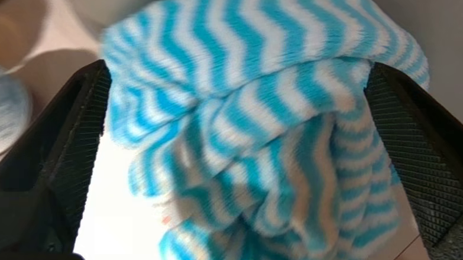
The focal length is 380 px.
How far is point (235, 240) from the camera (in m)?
0.204
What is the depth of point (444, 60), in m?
0.205
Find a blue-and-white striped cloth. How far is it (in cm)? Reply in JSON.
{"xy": [240, 59], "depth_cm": 17.5}
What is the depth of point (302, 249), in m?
0.200
